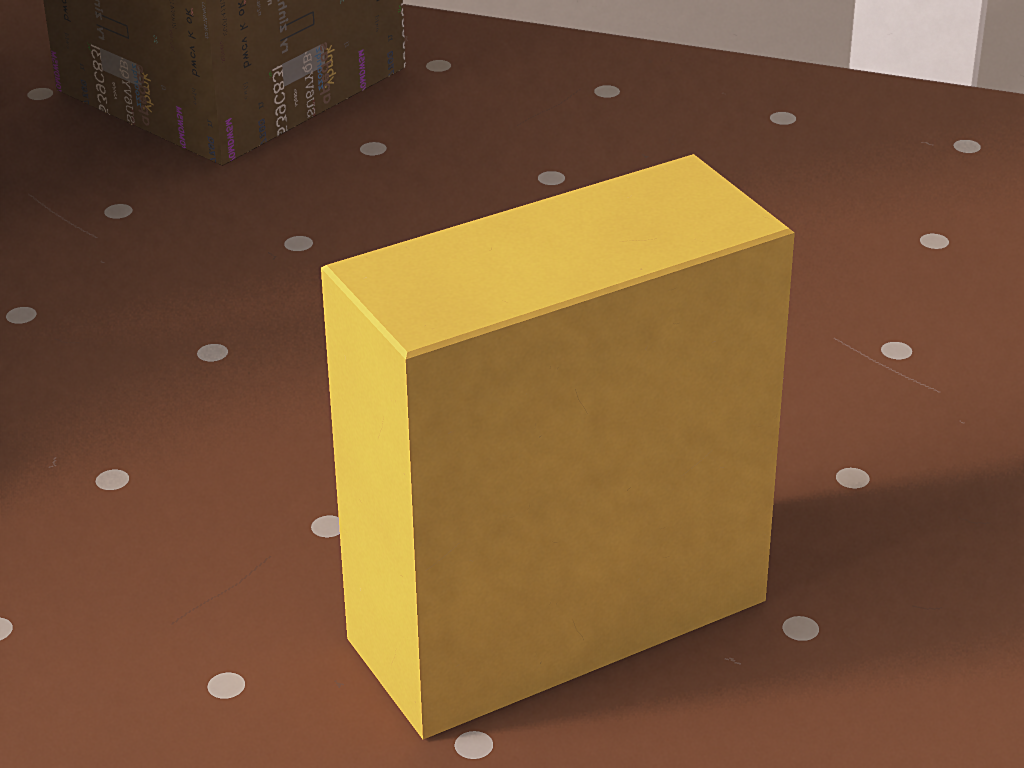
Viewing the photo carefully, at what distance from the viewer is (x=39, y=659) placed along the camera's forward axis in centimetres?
44.8

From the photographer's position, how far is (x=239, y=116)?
608 millimetres

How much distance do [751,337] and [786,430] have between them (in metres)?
0.098

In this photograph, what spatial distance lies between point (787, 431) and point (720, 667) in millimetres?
83

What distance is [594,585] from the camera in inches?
16.89

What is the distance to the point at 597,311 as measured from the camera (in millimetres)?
391

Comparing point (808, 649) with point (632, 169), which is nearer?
point (808, 649)

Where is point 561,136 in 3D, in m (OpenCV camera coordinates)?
(0.014, -0.071, 0.624)

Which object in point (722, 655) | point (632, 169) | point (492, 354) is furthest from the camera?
point (632, 169)

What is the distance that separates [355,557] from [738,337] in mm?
87

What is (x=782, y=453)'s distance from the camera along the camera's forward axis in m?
0.502

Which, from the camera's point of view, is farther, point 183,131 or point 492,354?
point 183,131

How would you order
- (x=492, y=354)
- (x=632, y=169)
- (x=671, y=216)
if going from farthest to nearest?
(x=632, y=169), (x=671, y=216), (x=492, y=354)

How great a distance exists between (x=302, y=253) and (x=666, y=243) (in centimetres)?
19.2

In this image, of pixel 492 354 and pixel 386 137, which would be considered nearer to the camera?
pixel 492 354

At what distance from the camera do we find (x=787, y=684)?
440 millimetres

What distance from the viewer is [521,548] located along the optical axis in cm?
41.3

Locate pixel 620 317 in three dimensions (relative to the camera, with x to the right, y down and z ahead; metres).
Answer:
(0.020, -0.012, 0.395)

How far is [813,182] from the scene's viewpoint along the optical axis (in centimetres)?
60.1

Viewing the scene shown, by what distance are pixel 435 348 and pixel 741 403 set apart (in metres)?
0.075

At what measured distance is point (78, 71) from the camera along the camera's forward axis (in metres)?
0.636

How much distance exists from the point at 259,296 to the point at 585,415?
0.575 ft

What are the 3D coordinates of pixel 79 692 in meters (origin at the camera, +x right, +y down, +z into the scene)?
(-0.087, 0.062, 0.440)
